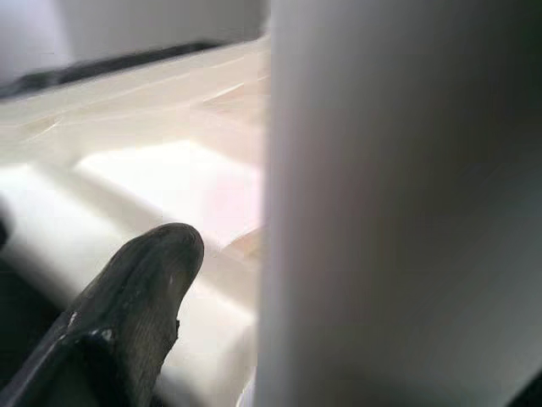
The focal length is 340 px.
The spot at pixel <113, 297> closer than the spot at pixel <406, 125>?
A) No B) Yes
B
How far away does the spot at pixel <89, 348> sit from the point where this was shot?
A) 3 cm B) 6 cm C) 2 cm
B
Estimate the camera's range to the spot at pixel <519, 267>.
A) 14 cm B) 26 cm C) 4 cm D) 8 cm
D
